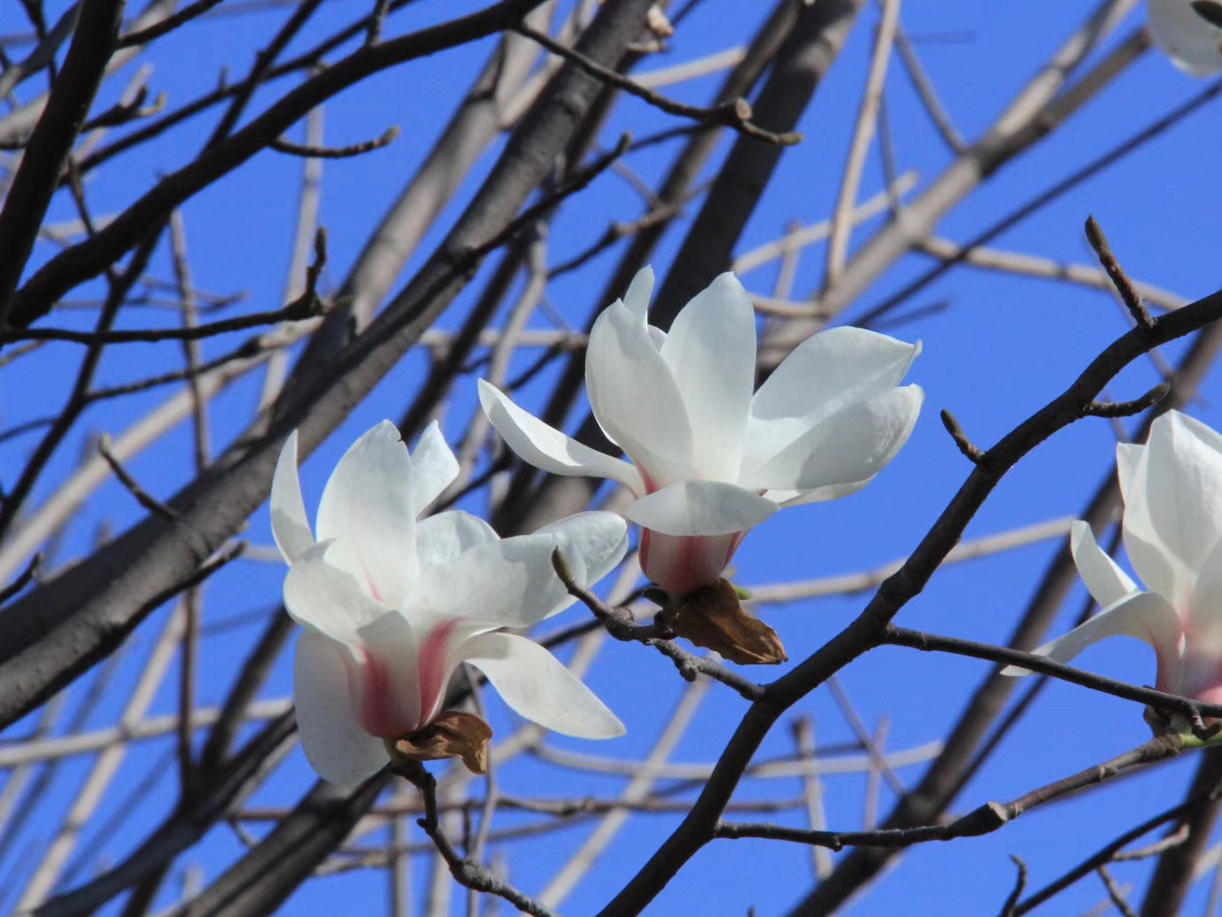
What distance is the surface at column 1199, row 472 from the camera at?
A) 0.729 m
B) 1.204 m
A)

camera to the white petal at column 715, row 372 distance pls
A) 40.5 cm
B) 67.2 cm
B)

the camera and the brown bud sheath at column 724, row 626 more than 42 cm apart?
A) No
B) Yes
B)

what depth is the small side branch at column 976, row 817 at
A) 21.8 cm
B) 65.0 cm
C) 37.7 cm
B)

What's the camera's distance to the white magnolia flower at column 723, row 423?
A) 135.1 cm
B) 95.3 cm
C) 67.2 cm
C)

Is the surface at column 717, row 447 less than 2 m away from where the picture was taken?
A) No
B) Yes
B)

